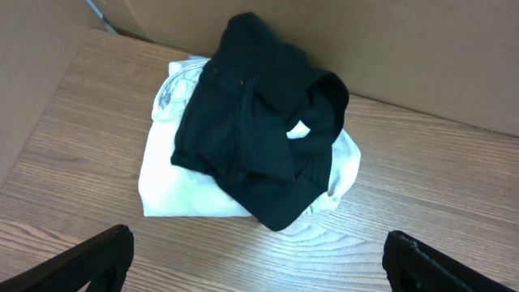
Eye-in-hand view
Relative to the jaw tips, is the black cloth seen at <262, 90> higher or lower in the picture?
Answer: Higher.
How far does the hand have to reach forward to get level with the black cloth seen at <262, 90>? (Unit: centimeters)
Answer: 26.0 centimeters.
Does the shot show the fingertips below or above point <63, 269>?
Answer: Above.
